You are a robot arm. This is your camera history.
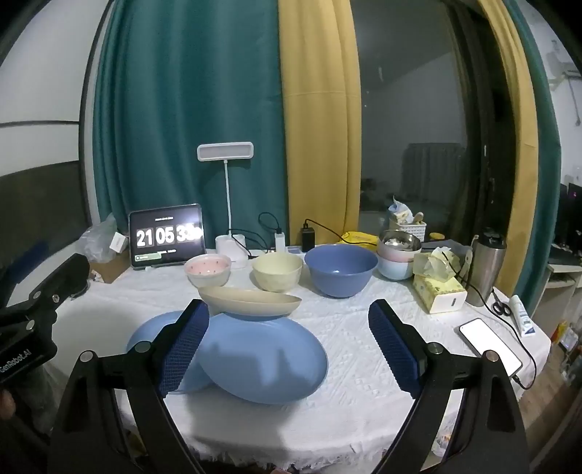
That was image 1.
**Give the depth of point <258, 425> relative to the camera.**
Somewhere near 8.1 inches.

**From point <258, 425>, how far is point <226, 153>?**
About 23.4 inches.

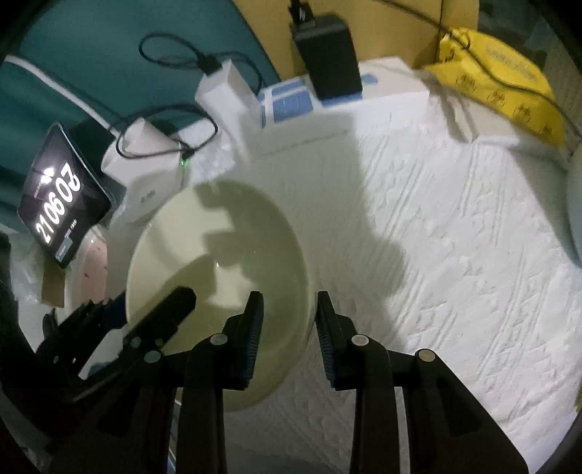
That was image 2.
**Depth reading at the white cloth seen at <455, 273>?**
The white cloth seen at <455, 273> sits about 4.3 inches away.

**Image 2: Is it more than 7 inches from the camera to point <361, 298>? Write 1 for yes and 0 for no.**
0

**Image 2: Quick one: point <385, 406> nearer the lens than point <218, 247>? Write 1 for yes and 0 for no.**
1

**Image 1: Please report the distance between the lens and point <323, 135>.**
I'd estimate 22.2 inches.

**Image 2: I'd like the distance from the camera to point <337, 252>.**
Estimated at 5.6 inches.

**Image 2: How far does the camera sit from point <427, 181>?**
Roughly 5.2 inches from the viewpoint.

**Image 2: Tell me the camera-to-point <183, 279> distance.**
The depth is 5.6 inches.

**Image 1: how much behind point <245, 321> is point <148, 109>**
Just about 6.4 inches.

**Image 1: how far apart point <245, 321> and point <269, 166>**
It's about 18.0 inches.

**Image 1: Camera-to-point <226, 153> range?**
22.0 inches, roughly.

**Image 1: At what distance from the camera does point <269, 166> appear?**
I'd estimate 25.5 inches.

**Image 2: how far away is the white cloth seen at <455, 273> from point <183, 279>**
It comes to 7.1 inches.

